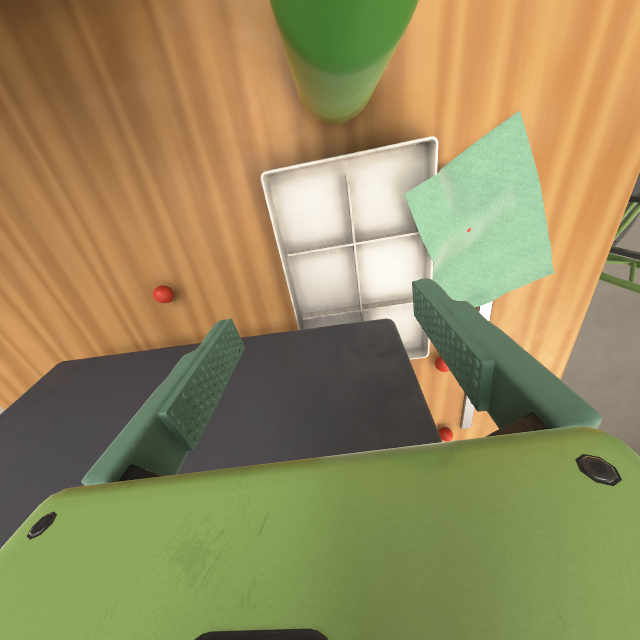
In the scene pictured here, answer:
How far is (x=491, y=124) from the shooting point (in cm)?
28.2

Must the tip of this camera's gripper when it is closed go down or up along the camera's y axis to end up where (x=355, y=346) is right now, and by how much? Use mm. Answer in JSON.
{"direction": "down", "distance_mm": 34}

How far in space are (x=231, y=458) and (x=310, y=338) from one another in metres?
0.161

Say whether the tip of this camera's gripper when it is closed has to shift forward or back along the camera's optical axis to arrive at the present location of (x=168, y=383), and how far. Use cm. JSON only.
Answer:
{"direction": "back", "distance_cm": 4.5}

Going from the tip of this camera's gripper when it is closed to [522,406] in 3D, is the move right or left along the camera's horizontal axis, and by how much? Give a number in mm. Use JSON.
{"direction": "right", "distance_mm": 51}

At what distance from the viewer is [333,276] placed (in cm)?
36.9

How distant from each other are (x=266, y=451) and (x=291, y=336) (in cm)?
15.2

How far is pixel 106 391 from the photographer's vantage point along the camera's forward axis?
31.4 cm

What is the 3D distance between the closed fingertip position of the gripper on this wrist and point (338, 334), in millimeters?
183

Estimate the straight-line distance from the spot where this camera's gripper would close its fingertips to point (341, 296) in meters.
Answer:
0.243

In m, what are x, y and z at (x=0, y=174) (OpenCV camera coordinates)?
(-0.405, -0.184, 0.315)

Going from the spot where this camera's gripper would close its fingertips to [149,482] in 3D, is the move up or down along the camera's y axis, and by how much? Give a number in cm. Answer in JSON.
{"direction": "down", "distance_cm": 3.5}

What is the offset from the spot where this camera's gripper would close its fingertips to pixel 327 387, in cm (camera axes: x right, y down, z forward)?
(0.7, 7.3, 11.6)

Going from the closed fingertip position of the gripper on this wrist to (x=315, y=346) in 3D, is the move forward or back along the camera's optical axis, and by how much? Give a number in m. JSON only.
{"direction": "forward", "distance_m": 0.169}

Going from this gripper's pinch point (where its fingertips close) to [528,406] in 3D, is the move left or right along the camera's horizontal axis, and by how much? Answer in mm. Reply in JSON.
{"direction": "right", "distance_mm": 51}

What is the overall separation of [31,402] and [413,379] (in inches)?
18.67

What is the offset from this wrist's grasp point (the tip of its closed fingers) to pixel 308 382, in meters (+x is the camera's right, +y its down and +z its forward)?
(-0.014, 0.070, 0.125)

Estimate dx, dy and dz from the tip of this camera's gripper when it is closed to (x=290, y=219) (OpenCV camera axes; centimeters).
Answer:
(-4.0, -13.2, 18.6)

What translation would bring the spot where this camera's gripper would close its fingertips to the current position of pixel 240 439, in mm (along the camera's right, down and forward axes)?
(-75, 113, 86)

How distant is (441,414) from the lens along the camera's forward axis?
512 mm
